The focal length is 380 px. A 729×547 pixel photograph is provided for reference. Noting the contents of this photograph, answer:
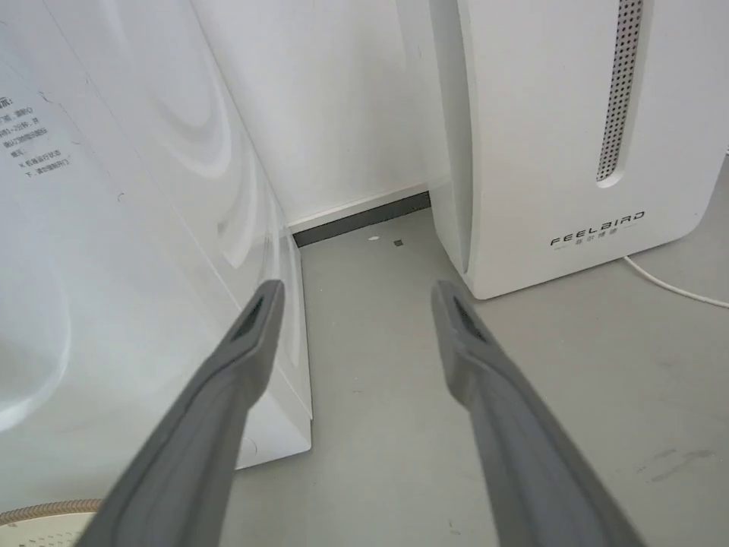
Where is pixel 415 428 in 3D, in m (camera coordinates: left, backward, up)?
(-0.071, -0.518, -0.216)

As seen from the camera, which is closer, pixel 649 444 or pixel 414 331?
pixel 649 444

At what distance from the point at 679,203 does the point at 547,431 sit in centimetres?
67.7

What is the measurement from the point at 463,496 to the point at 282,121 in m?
0.695

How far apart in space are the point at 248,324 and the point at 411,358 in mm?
536

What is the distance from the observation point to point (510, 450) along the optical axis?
6.7 centimetres

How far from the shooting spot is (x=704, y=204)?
1.886 feet

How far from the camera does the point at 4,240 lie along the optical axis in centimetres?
26.4

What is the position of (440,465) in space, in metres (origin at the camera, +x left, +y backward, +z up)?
(-0.096, -0.476, -0.245)

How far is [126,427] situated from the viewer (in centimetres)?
39.4

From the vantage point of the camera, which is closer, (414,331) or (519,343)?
(519,343)

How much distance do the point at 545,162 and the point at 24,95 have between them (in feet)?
1.643

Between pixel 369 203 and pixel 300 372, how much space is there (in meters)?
0.451

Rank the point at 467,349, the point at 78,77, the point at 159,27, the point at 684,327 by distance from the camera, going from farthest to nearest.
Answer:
the point at 684,327, the point at 159,27, the point at 78,77, the point at 467,349

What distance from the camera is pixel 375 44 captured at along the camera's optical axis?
2.213ft

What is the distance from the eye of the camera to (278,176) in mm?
804

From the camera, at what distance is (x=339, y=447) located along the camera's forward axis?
20.57 inches

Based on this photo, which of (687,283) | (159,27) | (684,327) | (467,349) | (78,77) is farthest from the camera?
(687,283)

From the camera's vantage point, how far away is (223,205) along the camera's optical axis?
442 mm

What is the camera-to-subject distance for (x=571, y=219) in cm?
54.2

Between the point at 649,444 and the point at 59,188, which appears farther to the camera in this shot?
the point at 649,444

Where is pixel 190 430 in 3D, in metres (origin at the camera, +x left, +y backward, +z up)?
(0.031, -0.065, -0.028)

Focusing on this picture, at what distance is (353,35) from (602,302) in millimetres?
619
